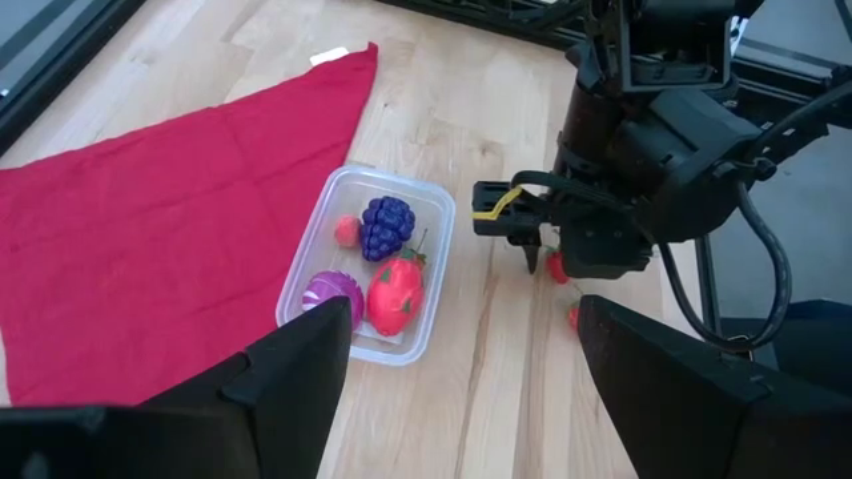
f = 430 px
The left/right displacement of the red strawberry at (394, 293) relative to the tool tip is four centimetres left.
Along the gripper's pointing direction, the red strawberry at (394, 293) lies ahead of the fingertips by twenty-three centimetres.
